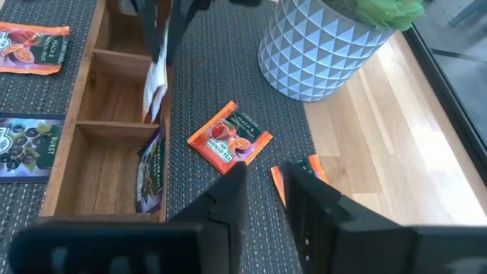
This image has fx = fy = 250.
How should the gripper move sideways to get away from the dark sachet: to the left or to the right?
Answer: right
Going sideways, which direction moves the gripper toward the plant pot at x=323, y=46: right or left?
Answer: right
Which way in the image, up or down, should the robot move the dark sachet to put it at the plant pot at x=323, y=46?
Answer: up
